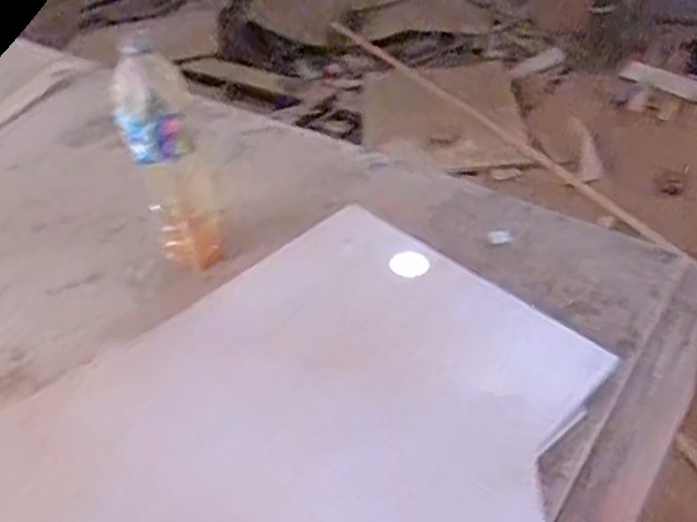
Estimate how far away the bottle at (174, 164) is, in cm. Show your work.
Endpoints: (135, 31), (193, 269)
Physical size ≈ 30.0 cm
Apparent size = sqrt((193 - 135)^2 + (269 - 31)^2) = 245 px
Focal length ≈ 710 px
Depth = focal length * physical size / apparent size = 710 * 30.0 / 245 = 86.9 cm
